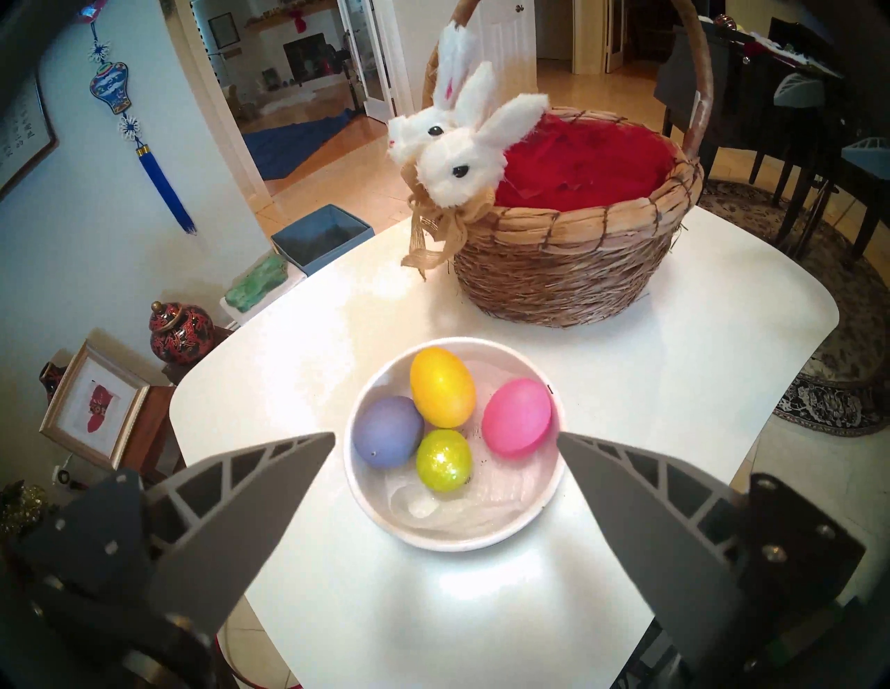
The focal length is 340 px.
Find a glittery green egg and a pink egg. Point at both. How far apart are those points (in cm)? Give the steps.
Glittery green egg: pixel (443, 459), depth ≈ 19.3 cm
Pink egg: pixel (516, 416), depth ≈ 20.1 cm
Difference in the image plane ≈ 5.0 cm
Depth difference = 20.1 - 19.3 = 0.8 cm
Distance = sqrt(difference in the image plane^2 + depth difference^2) = sqrt(5.0^2 + 0.8^2) = 5.1 cm
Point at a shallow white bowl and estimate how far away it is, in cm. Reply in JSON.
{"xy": [450, 531], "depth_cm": 17.8}
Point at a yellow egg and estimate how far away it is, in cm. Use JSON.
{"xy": [441, 388], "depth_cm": 20.6}
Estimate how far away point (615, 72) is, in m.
3.664
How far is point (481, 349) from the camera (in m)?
0.241
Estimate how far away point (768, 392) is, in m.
0.234
